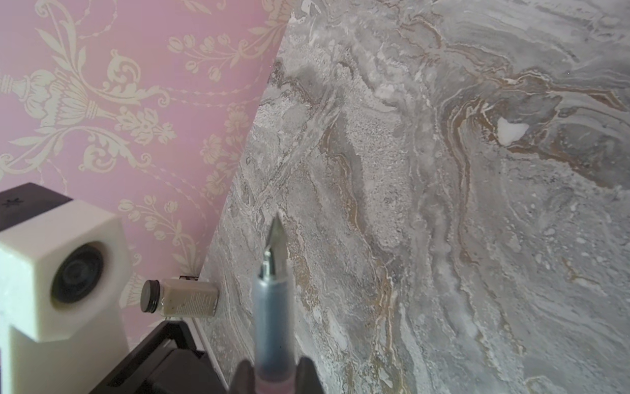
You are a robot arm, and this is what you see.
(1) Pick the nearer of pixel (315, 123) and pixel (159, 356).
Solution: Pixel (159, 356).
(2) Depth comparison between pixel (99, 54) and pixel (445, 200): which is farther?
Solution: Pixel (99, 54).
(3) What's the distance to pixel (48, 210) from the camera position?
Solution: 10.1 cm.
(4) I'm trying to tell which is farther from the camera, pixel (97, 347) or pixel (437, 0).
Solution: Pixel (437, 0).
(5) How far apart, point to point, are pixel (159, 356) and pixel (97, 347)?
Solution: 3.2 cm.
